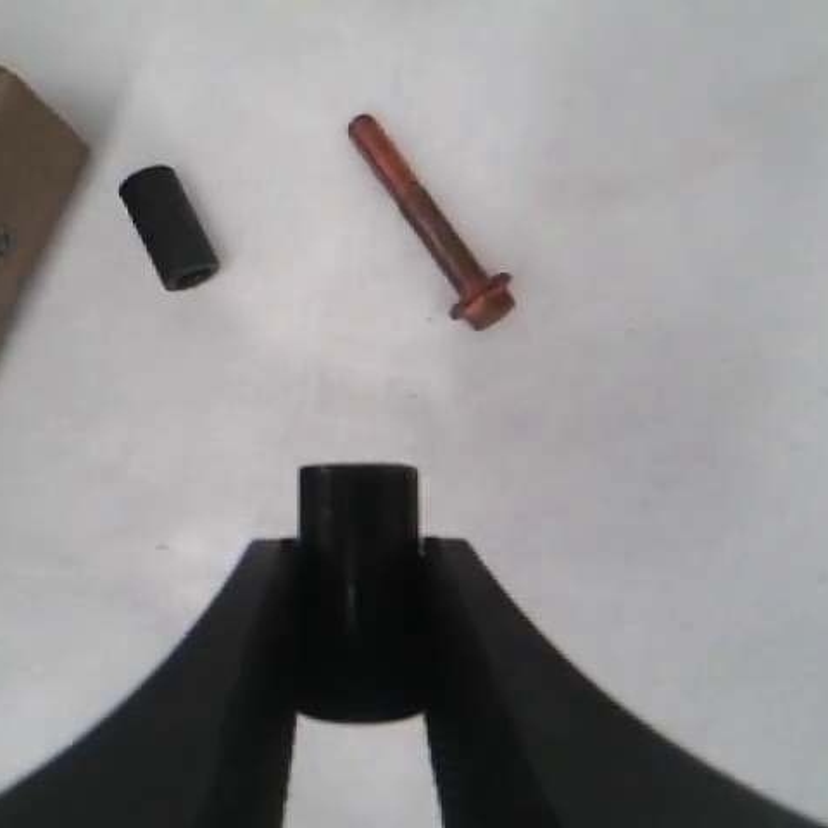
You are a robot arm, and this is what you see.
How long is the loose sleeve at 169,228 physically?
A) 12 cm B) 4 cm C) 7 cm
B) 4 cm
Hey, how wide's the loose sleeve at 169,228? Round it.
2 cm
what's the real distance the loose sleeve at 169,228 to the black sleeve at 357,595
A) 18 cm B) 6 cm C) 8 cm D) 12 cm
A) 18 cm
